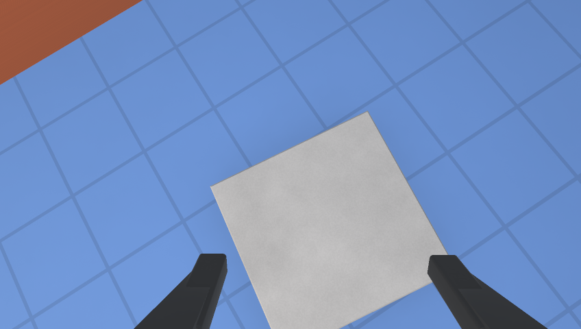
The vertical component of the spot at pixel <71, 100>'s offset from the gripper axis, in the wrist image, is 1.2 in up.
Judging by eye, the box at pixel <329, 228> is 7.1 in from the camera.
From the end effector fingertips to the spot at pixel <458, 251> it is 5.2 in.
